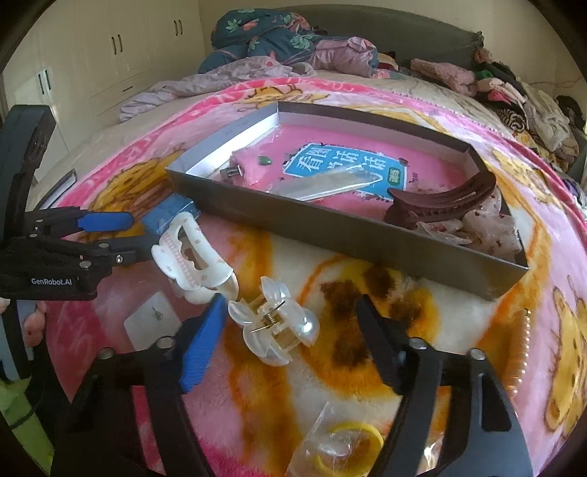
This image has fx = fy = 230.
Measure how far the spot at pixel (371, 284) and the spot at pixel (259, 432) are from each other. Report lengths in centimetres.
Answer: 11.2 centimetres
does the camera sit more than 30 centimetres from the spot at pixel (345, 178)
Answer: no
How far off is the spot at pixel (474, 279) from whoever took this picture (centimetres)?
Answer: 11.4 centimetres
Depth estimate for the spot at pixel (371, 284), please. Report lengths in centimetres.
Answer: 13.6 centimetres
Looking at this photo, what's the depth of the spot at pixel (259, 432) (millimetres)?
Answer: 87 millimetres
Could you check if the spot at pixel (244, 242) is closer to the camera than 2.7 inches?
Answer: no
